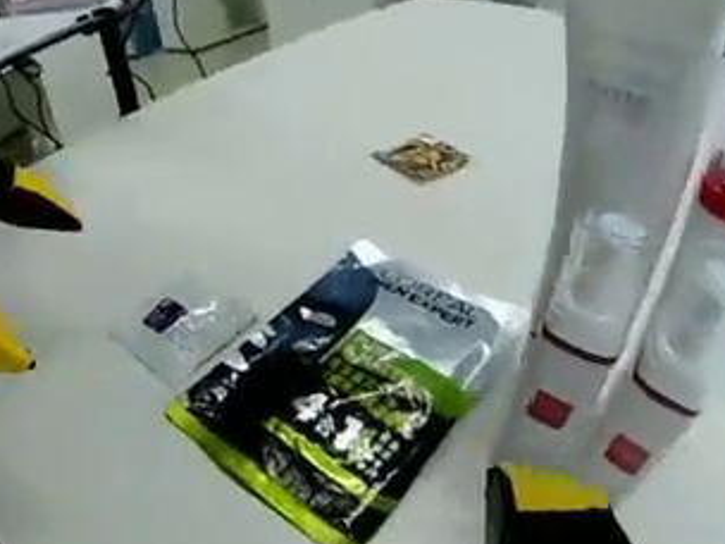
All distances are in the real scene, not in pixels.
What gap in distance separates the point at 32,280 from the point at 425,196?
294 millimetres

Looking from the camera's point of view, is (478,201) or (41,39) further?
(41,39)

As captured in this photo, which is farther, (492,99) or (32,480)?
(492,99)

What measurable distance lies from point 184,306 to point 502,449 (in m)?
0.193

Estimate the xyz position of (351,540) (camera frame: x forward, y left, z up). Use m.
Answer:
(0.177, -0.002, -0.103)

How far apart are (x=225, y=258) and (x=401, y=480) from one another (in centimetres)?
18.7

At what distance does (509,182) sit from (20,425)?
1.223ft

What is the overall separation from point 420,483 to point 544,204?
238mm

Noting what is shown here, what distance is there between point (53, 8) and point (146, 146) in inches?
13.50

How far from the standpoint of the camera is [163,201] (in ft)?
1.237

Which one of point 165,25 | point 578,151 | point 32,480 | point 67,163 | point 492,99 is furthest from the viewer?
point 165,25

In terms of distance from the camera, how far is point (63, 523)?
0.563 ft

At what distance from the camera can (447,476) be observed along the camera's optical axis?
7.95 inches

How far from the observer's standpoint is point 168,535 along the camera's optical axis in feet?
0.574

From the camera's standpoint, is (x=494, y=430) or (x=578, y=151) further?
(x=494, y=430)

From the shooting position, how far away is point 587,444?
0.163 m

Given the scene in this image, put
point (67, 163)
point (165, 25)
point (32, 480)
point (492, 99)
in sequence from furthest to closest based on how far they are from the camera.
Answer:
point (165, 25) → point (492, 99) → point (67, 163) → point (32, 480)

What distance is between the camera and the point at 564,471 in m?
0.177

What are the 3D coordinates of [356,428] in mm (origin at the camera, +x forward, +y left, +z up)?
(217, 0, -69)

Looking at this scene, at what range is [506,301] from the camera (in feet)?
0.929

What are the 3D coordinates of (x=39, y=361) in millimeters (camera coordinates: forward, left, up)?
(245, 183, -55)

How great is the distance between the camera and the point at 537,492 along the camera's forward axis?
0.095m

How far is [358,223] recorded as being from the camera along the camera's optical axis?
0.345 metres
